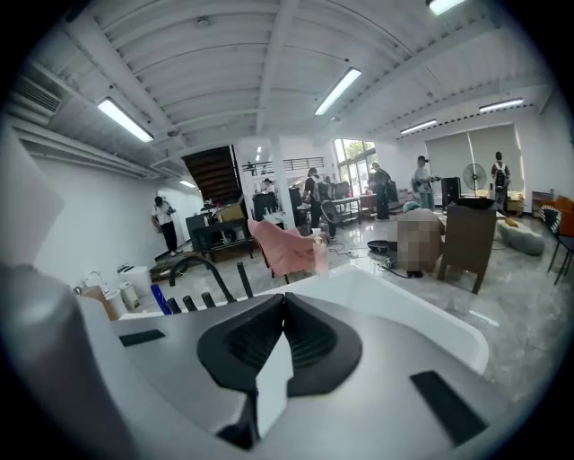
Q1. How distant is the surface at x=204, y=190 from the surface at x=264, y=128? (Unit: metres) Digits only.
A1. 2.64

Q2. Pick the farther one: the surface at x=204, y=190 or the surface at x=264, y=128.
A2. surface at x=204, y=190

Q3. Out of the surface at x=232, y=257 and the surface at x=226, y=191, which is closer in?
A3. surface at x=232, y=257

Q4. Which sits closer to the camera, the surface at x=195, y=269 or the surface at x=358, y=207, in this frame?
A4. surface at x=195, y=269

